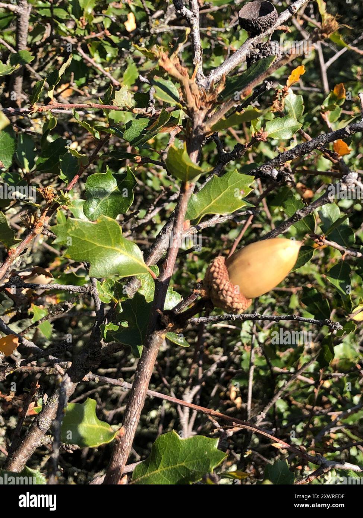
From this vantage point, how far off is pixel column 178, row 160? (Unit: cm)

18.1cm.

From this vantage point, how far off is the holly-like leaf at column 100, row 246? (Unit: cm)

19.6cm.

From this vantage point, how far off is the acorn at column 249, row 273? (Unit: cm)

19.2cm.

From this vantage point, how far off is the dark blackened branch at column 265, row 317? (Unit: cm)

20.6cm.

